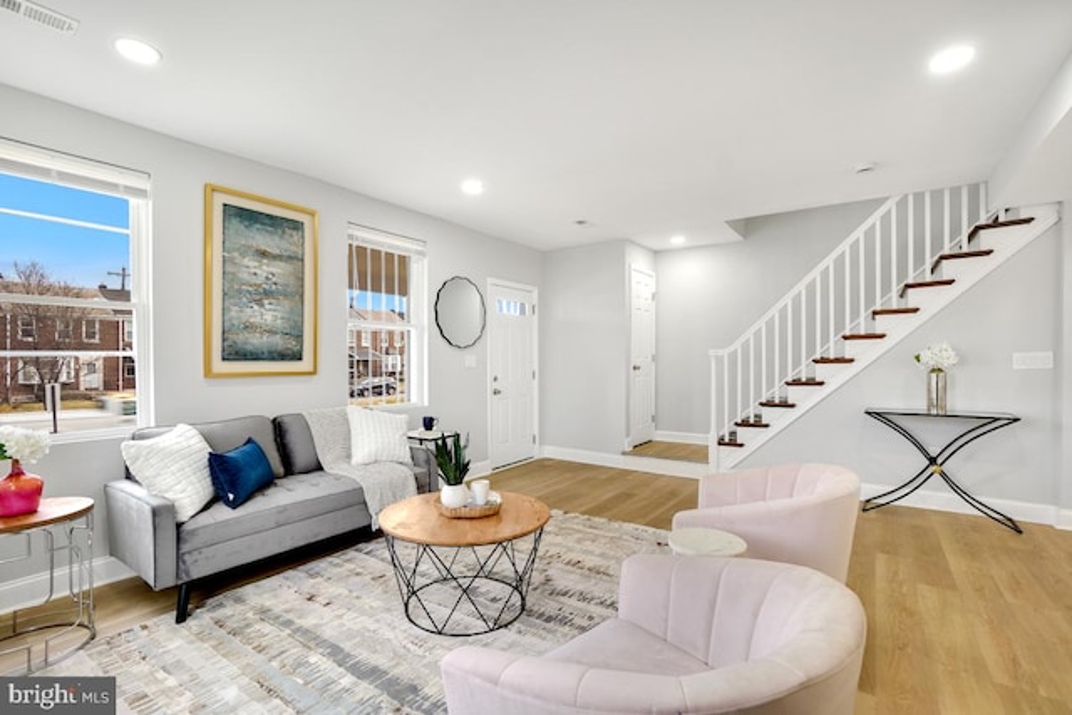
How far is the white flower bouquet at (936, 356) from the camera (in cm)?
402.7
